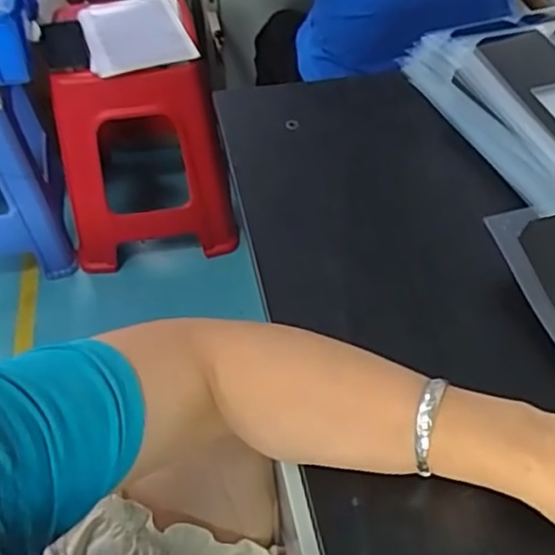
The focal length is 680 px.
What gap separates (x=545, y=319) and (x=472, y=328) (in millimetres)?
53

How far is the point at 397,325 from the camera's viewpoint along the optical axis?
528mm

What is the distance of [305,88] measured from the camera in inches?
27.18

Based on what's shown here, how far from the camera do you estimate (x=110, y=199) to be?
4.768 feet

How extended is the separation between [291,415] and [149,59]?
1.00 metres

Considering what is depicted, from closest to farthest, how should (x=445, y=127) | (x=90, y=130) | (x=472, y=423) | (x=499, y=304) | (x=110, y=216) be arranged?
(x=472, y=423), (x=499, y=304), (x=445, y=127), (x=90, y=130), (x=110, y=216)

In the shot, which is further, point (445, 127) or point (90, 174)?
point (90, 174)

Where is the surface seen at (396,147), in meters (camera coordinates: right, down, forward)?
(0.108, -0.118, 0.612)

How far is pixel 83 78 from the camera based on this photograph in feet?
4.02

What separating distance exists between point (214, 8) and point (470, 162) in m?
1.01

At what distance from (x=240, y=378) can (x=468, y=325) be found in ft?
0.64

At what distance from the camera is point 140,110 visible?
127.6 cm

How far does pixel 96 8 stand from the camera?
1350 millimetres

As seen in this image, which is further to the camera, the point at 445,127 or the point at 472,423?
the point at 445,127

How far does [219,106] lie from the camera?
0.68 m

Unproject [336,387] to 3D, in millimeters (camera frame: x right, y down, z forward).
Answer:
(37, 67, 420)

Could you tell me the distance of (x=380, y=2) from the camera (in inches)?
34.78

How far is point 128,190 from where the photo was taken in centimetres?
145.0

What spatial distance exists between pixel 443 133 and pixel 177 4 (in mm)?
885

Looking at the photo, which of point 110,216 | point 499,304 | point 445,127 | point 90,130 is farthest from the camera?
point 110,216

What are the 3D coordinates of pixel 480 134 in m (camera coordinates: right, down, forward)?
(0.192, -0.135, 0.636)

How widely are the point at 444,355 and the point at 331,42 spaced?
606 millimetres

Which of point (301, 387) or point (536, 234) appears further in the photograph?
point (536, 234)
